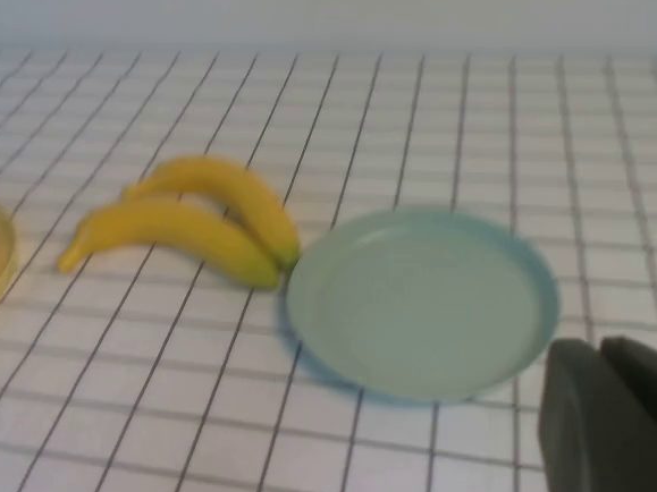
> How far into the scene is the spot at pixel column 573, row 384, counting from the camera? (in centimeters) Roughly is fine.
10 centimeters
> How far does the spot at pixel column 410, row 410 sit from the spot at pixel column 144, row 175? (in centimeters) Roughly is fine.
39 centimeters
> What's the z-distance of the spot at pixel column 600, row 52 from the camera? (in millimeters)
784 millimeters
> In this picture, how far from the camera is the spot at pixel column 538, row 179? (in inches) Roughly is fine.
25 inches
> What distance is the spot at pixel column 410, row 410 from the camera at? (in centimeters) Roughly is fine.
45 centimeters
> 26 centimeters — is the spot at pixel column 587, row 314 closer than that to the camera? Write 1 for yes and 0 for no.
0
